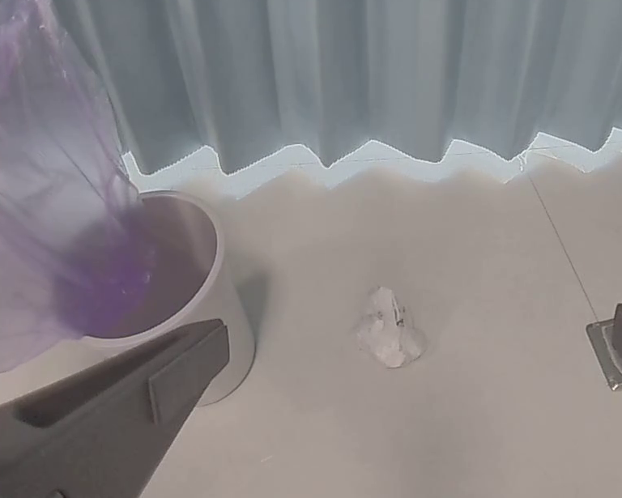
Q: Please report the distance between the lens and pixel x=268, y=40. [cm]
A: 75.7cm
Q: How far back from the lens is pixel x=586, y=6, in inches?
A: 22.5in
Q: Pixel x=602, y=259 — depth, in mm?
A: 647mm
